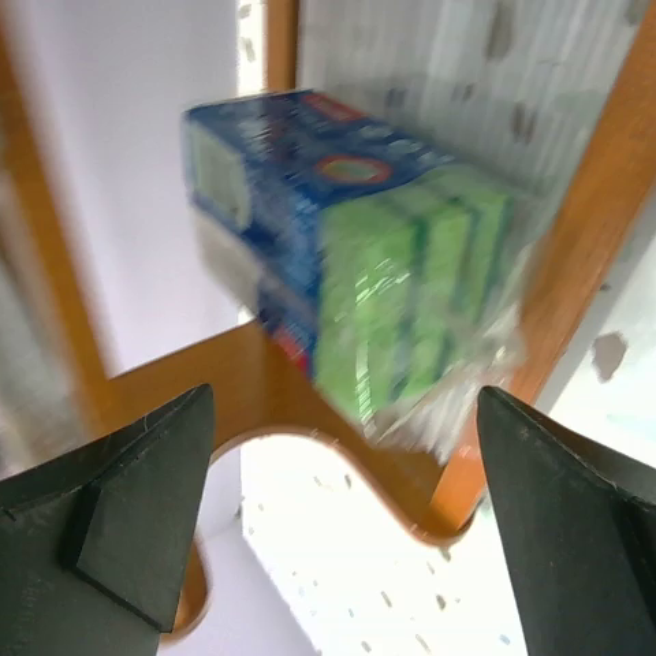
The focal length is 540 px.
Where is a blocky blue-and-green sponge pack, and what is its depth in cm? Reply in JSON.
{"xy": [376, 233], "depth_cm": 14.1}
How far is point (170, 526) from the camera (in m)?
0.112
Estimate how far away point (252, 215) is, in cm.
18.3
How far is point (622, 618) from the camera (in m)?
0.072
